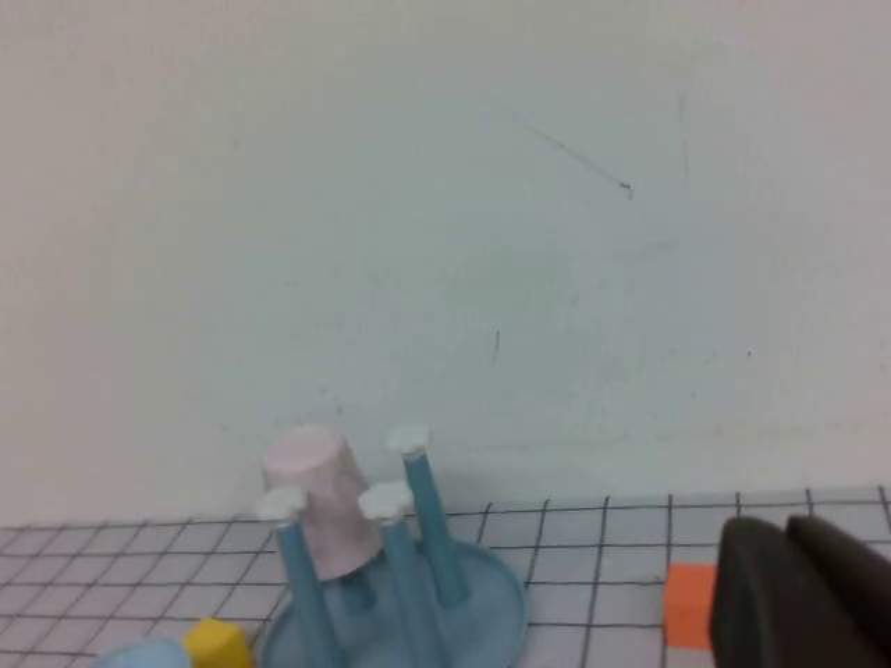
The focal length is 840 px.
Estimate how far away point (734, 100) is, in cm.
53.1
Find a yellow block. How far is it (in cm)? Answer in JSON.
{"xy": [215, 643], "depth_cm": 56.7}
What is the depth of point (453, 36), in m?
0.547
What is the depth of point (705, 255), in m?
0.581
